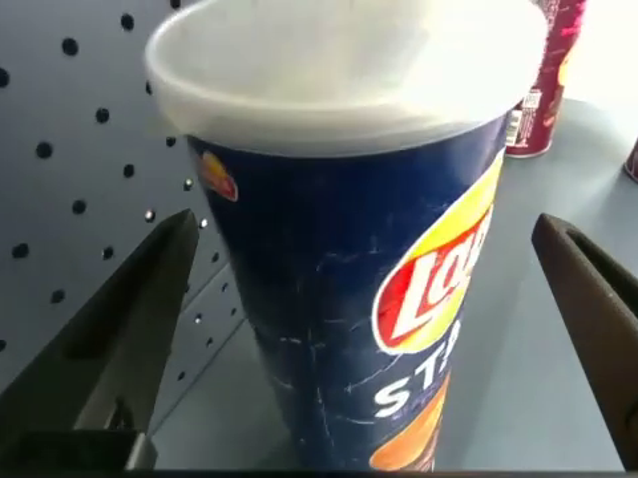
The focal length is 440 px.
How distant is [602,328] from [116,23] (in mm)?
181

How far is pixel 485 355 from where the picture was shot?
249 mm

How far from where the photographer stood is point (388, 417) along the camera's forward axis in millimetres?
120

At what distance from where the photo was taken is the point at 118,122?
0.566ft

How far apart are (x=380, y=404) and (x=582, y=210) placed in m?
0.298

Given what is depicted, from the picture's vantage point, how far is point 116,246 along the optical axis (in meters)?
0.186

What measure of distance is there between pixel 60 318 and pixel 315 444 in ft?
0.372

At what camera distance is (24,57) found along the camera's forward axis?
0.139m

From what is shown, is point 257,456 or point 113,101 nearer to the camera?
point 113,101

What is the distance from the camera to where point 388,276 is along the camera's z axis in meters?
0.081

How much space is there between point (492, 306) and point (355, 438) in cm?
18.1

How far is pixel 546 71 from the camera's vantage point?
12.90 inches

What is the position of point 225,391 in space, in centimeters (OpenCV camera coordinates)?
(-5.4, 8.8, 25.1)

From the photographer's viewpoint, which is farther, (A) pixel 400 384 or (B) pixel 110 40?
(B) pixel 110 40

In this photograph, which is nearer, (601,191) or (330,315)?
(330,315)

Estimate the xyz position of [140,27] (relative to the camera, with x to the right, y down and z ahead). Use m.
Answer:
(-0.068, -0.081, 0.169)

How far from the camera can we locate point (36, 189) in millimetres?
153
